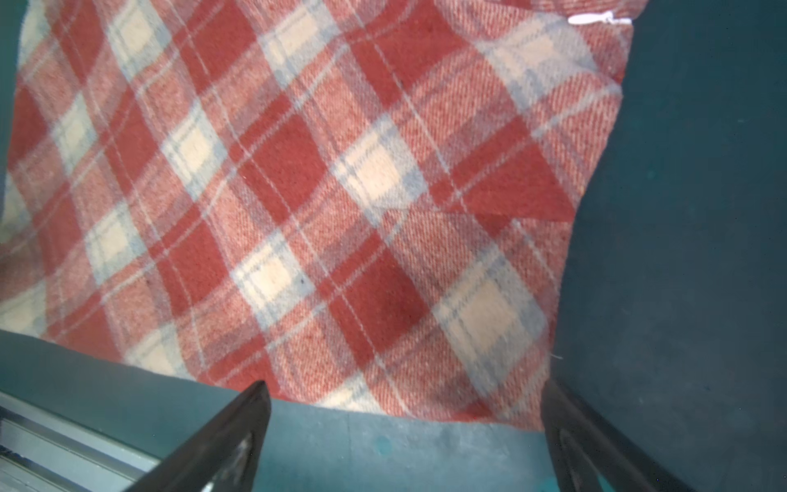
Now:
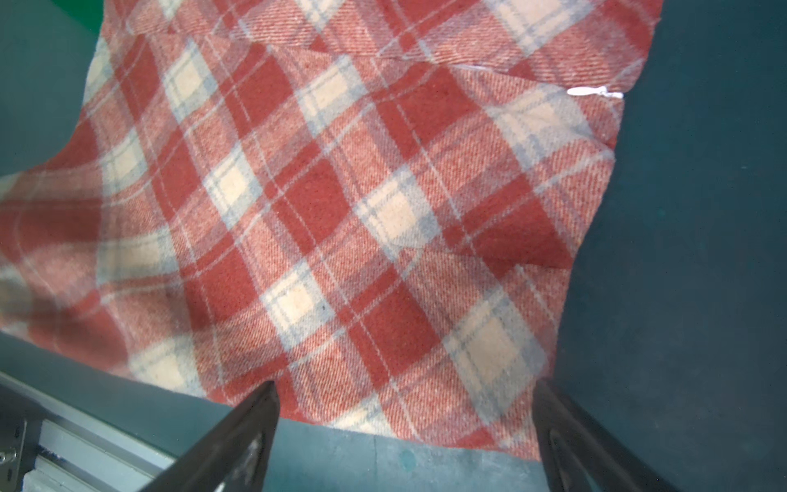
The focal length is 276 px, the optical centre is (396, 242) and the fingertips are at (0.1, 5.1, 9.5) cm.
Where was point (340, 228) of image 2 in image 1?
[317, 192]
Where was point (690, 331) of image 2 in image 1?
[678, 301]
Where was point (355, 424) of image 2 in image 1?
[341, 404]
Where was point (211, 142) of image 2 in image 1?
[167, 102]
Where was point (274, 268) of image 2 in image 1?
[245, 241]
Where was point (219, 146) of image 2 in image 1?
[177, 107]
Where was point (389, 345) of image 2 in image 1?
[373, 319]
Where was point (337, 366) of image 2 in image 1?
[317, 345]
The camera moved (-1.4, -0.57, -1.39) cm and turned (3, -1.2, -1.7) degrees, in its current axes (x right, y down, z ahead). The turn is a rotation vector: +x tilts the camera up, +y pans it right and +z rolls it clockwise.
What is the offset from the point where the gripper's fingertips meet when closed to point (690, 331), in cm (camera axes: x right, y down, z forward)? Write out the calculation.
In image 1: (678, 301)
Lens distortion: small
Corrected for the turn = (678, 301) rotated by (-3, 1.2, 1.7) degrees = (692, 327)
Parallax in y = 327 - 331 = -4 px, too small to triangulate
Depth ≈ 13.3 cm
Right of the camera ≈ 14.2 cm
Down from the camera ≈ 4.0 cm
From the fingertips = (right, down, depth) - fingertips = (14.2, 4.0, 13.3) - (0.1, 5.1, 9.5) = (14.1, -1.1, 3.8) cm
Between the fingers? no
